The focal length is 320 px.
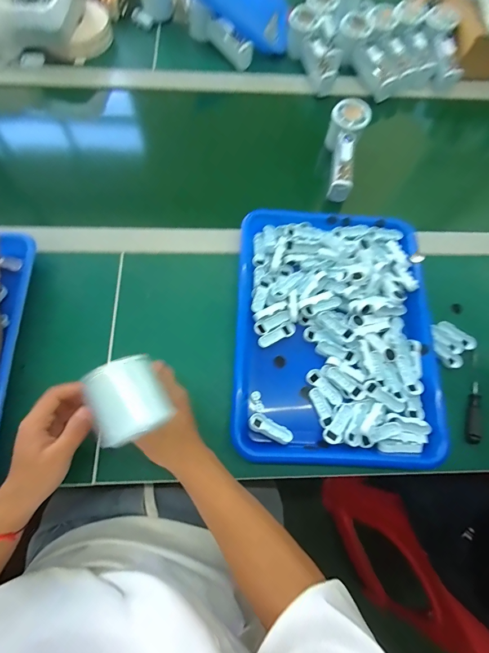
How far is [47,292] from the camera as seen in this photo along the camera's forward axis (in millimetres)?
441

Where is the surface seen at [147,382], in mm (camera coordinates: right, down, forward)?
(-78, 45, 261)

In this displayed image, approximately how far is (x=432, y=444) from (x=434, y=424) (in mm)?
24

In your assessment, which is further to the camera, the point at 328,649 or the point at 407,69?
the point at 407,69

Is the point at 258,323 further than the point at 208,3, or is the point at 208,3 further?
the point at 208,3

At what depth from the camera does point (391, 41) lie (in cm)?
57.0

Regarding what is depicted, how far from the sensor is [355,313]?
1.377 ft

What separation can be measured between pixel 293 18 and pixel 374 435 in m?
0.705

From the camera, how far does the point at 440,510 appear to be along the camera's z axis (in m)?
0.608

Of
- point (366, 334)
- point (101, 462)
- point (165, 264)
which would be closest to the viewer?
point (101, 462)

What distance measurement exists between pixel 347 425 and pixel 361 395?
0.137ft

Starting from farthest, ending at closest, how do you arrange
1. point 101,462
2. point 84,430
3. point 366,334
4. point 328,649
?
point 366,334
point 101,462
point 84,430
point 328,649

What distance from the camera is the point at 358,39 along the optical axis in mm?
566

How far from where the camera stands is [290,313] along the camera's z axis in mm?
425

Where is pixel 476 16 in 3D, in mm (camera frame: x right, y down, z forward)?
(394, -526, 549)

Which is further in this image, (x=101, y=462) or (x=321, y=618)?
(x=101, y=462)

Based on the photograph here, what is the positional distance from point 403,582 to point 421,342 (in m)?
0.859

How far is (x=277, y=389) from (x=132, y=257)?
0.272 m

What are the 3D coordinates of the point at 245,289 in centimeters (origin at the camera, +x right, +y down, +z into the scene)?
(0.1, -4.8, 42.3)

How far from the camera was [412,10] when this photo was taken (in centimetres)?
58.6

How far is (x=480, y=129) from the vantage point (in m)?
0.702

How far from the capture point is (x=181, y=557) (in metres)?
0.370

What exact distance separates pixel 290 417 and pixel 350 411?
0.231ft
